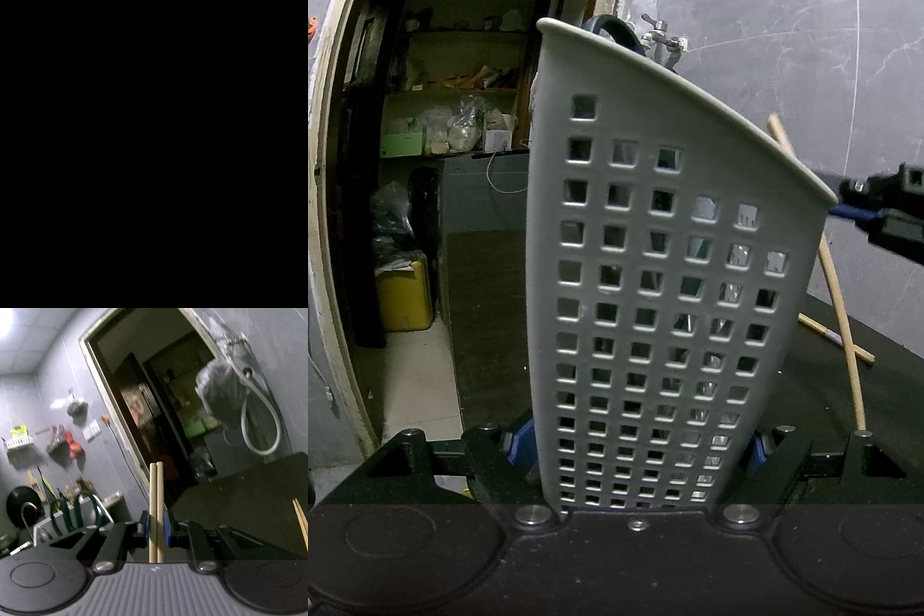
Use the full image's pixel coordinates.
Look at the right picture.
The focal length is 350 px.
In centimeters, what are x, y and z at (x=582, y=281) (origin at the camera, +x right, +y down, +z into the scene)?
(-0.8, -0.7, 8.9)

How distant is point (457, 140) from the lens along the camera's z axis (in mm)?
1598

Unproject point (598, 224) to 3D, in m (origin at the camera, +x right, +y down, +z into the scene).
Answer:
(-0.004, -0.019, 0.082)

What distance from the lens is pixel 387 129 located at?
4.719ft

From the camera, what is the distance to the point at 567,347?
0.097m

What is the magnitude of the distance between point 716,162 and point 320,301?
94.9cm

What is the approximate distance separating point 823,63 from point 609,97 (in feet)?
2.190

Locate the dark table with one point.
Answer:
(895, 403)

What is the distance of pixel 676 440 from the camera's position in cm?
10.7

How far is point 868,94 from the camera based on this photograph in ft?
1.288

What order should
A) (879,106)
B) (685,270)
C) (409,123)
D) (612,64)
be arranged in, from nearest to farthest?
1. (612,64)
2. (685,270)
3. (879,106)
4. (409,123)

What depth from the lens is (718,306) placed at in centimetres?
8.9

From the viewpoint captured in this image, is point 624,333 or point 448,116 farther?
point 448,116

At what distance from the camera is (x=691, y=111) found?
6.8 centimetres

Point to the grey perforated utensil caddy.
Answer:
(658, 294)

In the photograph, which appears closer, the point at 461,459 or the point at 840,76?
the point at 461,459

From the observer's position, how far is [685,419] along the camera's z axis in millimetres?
104

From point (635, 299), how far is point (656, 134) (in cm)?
4.0

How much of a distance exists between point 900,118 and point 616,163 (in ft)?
1.869
